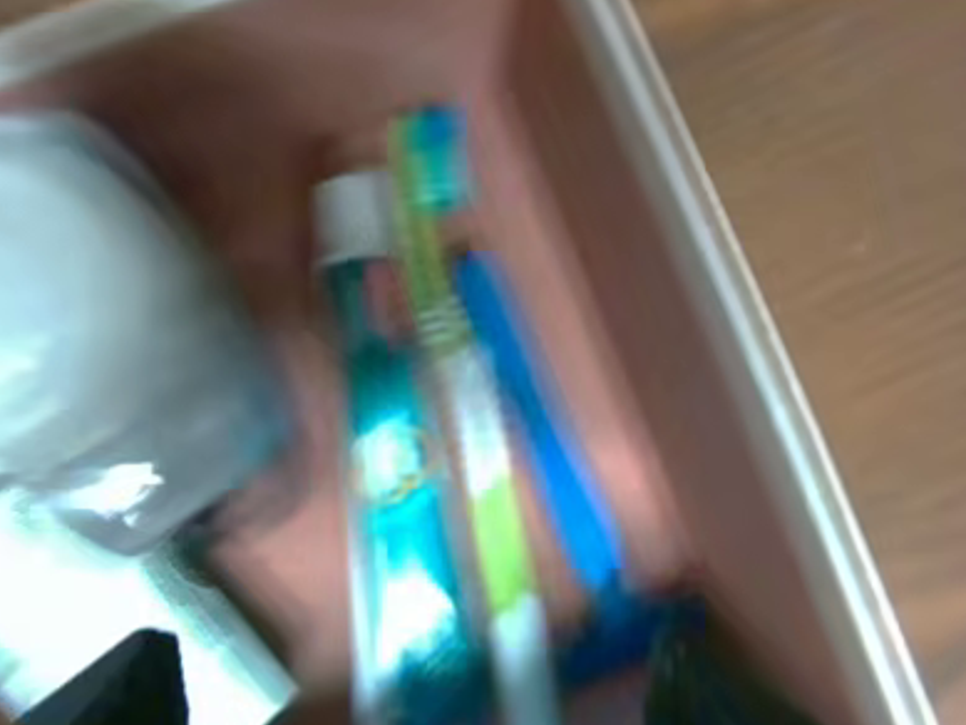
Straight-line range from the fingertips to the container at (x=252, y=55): 14 cm.
